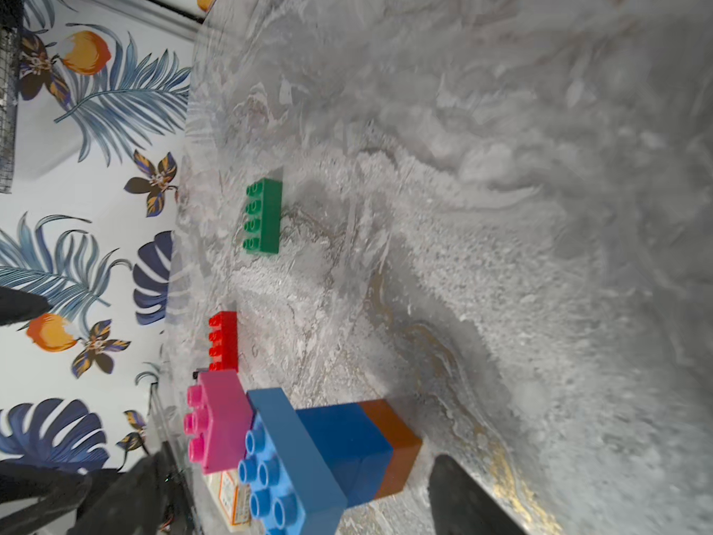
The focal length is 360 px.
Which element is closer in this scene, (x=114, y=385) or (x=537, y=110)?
(x=537, y=110)

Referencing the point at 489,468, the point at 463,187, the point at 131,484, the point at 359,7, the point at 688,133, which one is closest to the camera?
the point at 131,484

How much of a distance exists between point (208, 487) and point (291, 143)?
38.2 cm

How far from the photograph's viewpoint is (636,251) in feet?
0.420

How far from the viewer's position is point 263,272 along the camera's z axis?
34.5 centimetres

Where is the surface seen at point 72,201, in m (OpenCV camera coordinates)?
(-0.545, -0.120, 0.607)

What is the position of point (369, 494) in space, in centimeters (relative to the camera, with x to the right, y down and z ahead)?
(0.5, 10.0, 17.0)

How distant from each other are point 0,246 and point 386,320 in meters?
0.743

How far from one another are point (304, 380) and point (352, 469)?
0.120 m

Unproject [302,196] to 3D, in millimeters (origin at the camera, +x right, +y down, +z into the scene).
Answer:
(-47, -55, 297)

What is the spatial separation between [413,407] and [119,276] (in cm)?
71.1

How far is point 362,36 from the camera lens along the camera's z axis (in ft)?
0.825

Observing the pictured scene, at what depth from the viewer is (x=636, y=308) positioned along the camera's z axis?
0.415 feet

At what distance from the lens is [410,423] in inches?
7.42

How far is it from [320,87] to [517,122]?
17.8cm

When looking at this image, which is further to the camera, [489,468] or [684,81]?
[489,468]

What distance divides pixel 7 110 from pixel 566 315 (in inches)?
29.07

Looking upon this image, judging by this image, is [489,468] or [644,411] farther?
[489,468]

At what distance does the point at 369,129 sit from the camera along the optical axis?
0.776 ft

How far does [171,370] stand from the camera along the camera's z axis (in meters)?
0.631

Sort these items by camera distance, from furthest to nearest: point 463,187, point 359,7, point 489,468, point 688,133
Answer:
point 359,7 > point 463,187 > point 489,468 > point 688,133

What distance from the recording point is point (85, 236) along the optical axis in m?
0.625

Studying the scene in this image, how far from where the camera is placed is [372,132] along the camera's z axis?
23.4 cm
